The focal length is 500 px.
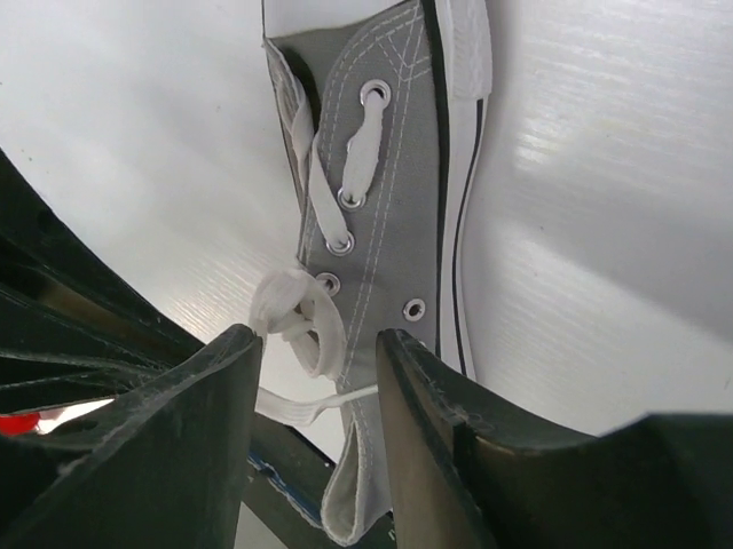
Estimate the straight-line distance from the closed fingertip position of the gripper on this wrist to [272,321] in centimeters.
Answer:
1.9

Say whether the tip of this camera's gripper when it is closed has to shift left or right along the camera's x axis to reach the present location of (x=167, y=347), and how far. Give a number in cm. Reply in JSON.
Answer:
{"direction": "left", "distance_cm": 5.6}

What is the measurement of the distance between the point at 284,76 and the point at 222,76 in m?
0.106

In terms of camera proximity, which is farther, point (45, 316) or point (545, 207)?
point (545, 207)

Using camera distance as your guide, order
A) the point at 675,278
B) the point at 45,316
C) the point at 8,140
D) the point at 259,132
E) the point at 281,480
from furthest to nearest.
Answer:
the point at 8,140 > the point at 281,480 > the point at 259,132 > the point at 675,278 > the point at 45,316

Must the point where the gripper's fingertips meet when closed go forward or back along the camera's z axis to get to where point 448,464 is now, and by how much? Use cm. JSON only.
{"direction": "back", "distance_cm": 8.0}

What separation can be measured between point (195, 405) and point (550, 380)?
15.9 cm

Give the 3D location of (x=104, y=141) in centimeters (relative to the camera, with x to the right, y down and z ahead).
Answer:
(-20.2, -10.3, 36.4)

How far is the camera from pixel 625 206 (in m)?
0.164

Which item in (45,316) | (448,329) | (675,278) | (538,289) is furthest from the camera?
(448,329)

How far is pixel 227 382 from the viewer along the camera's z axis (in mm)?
104

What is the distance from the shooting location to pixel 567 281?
185 millimetres

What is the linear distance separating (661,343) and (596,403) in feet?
0.118

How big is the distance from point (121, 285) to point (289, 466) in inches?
9.50

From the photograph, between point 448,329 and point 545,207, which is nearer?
point 545,207

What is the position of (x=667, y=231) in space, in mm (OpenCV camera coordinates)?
(92, -13, 160)

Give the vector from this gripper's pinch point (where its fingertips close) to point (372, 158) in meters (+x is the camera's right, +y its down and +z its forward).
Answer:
(0.017, -0.054, 0.007)

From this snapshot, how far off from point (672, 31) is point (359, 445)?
0.168 m

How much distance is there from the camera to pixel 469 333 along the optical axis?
8.66 inches

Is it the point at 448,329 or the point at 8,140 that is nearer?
the point at 448,329

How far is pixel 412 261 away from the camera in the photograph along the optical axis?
0.172 m

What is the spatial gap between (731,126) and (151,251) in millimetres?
359

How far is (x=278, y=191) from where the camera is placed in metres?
0.261

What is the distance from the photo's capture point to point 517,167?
18.1 cm

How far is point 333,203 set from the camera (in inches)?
6.38

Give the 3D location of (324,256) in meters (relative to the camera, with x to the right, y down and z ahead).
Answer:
(-0.015, -0.006, 0.171)

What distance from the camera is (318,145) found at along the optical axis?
16.1cm
